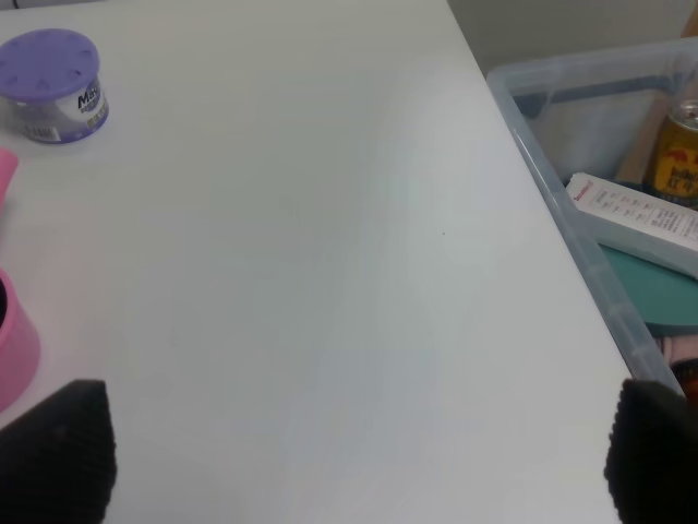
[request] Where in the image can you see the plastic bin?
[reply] (612, 164)
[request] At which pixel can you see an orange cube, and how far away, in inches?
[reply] The camera can't see the orange cube from here.
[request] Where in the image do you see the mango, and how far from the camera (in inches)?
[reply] The camera can't see the mango from here.
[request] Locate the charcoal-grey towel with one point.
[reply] I can't see the charcoal-grey towel here.
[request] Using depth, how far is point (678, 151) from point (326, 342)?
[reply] Taking depth into account, point (678, 151) and point (326, 342) are 17.0 inches apart.
